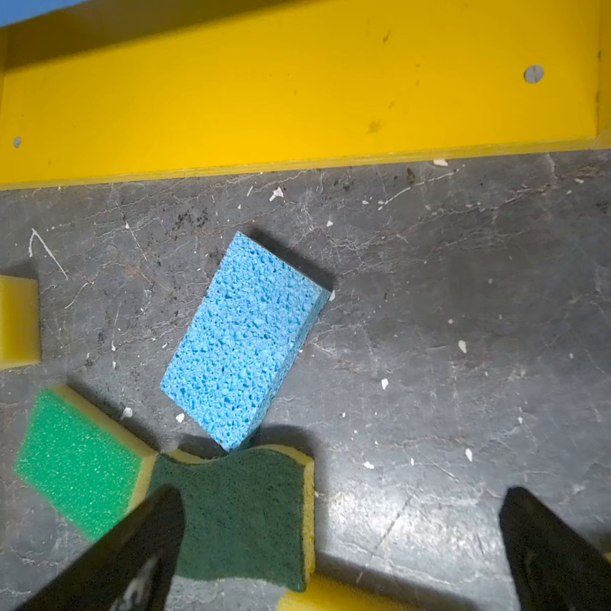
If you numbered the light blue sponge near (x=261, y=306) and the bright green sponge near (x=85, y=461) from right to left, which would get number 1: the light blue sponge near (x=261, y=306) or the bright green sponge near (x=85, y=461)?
The light blue sponge.
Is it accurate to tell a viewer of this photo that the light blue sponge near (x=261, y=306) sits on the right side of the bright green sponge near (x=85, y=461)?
Yes.
